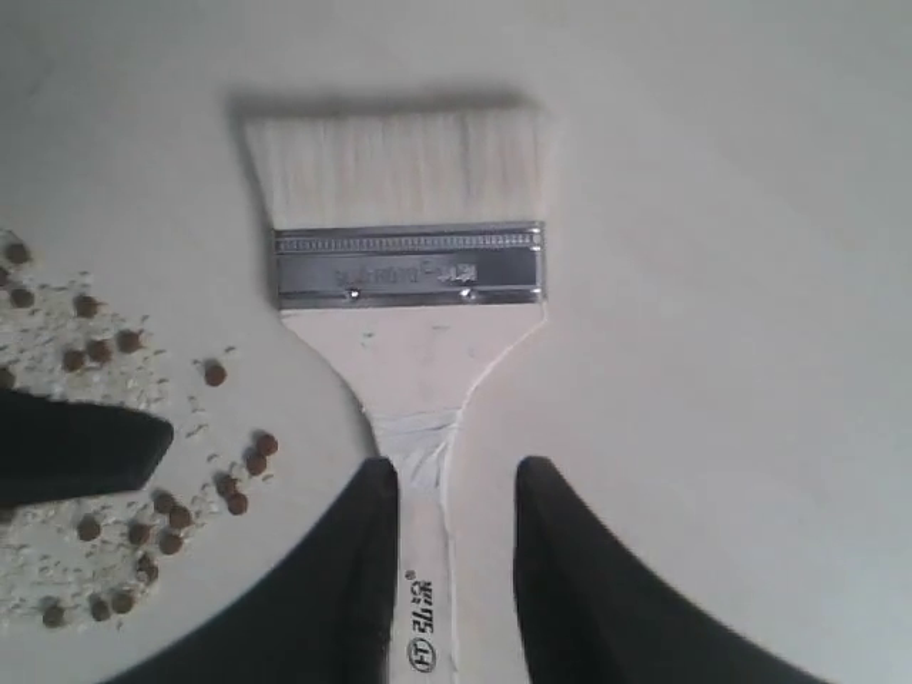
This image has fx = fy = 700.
fingertips to the bristles @ (401, 164): 16cm
